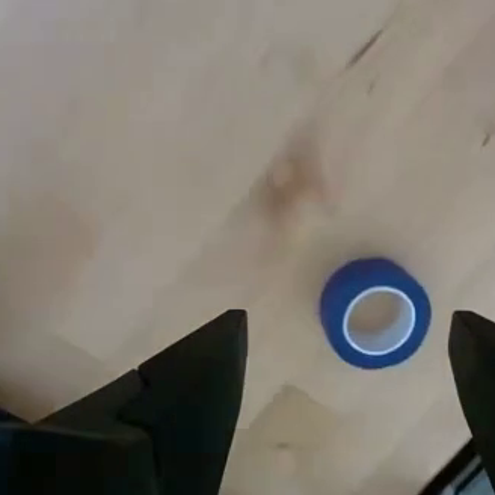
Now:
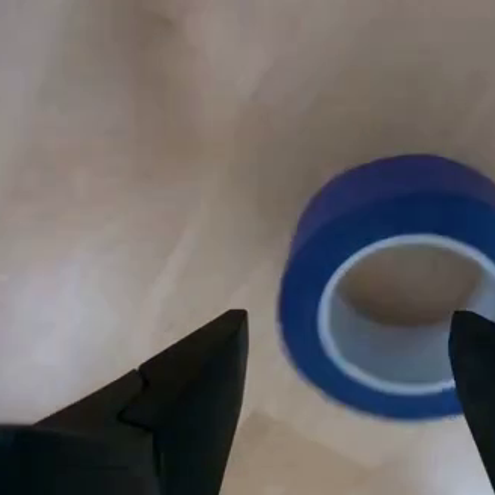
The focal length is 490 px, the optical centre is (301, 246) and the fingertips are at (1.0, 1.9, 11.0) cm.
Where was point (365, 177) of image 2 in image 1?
[356, 266]
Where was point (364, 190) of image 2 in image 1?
[356, 271]
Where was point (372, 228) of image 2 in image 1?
[361, 285]
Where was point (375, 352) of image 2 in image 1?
[363, 338]
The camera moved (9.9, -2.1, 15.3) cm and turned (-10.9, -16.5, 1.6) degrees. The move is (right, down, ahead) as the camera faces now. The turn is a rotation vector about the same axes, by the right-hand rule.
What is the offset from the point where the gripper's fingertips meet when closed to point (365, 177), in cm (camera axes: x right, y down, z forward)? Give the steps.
In image 1: (356, 266)
Lens distortion: small
Without the rotation = (356, 266) rotated by (10.9, 16.5, -1.6) degrees = (509, 166)
Parallax in x = 509 − 365 = 144 px
Pixels from centre = 509 − 301 = 208 px
Depth = (focal length × move right − pixels from centre × move ahead) / parallax = (490 × 9.9 − 208 × 15.3) / 144 = (4851 − 3182.4) / 144 = 1668.6 / 144 = 11.6 cm
Right of the camera = (x − centre x) × depth / focal length = (365 − 301) × 11.6 / 490 = 1.5 cm
Down from the camera = (y − centre y) × depth / focal length = (177 − 246) × 11.6 / 490 = -1.6 cm
From the fingertips = (right, down, depth) − fingertips = (1.5, -1.6, 11.6) − (1.0, 1.9, 11.0) = (0.5, -3.5, 0.6) cm
Would closing now pinch that exact spot? no
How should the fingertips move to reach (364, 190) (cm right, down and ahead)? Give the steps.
In image 1: (356, 271)
Lens distortion: small
Without the rotation = (356, 271) rotated by (10.9, 16.5, -1.6) degrees = (509, 171)
Parallax in x = 509 − 364 = 145 px
Pixels from centre = 509 − 301 = 208 px
Depth = (focal length × move right − pixels from centre × move ahead) / parallax = (490 × 9.9 − 208 × 15.3) / 145 = (4851 − 3182.4) / 145 = 1668.6 / 145 = 11.5 cm
Right of the camera = (x − centre x) × depth / focal length = (364 − 301) × 11.5 / 490 = 1.5 cm
Down from the camera = (y − centre y) × depth / focal length = (190 − 246) × 11.5 / 490 = -1.3 cm
From the fingertips = (right, down, depth) − fingertips = (1.5, -1.3, 11.5) − (1.0, 1.9, 11.0) = (0.5, -3.2, 0.5) cm
Would closing now pinch that exact spot? no
